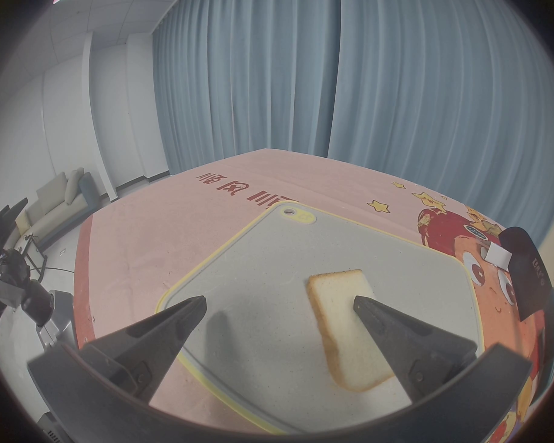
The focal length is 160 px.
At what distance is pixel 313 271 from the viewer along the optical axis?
0.410 feet

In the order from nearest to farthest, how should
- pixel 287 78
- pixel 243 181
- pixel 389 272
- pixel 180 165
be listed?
pixel 389 272 → pixel 243 181 → pixel 287 78 → pixel 180 165

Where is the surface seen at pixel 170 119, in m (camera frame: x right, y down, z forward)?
(-1.566, -1.507, 1.801)

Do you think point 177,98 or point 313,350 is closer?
point 313,350

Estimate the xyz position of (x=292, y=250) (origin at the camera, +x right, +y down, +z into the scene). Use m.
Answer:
(0.014, 0.027, 0.145)

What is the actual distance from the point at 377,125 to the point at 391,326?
931mm

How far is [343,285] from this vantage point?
0.350 ft

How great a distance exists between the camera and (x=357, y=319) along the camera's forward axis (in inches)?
3.33

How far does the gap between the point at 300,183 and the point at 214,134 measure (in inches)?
60.57

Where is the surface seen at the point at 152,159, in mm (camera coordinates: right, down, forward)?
(-2317, -1149, 2355)

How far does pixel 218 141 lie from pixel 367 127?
132.2cm

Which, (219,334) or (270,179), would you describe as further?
(270,179)

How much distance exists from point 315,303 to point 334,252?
5.8cm

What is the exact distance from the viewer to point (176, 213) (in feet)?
0.66

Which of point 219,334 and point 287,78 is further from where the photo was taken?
point 287,78

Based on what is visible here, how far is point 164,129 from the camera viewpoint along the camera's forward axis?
2.04 m

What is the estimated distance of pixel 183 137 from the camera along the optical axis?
1782 mm

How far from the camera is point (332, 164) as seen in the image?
0.40 meters

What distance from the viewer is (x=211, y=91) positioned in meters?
1.16

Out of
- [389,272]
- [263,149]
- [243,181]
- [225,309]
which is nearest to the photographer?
[225,309]

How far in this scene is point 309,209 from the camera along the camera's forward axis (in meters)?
0.20

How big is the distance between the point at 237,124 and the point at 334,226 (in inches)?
54.25

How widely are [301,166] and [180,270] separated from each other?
33.7cm
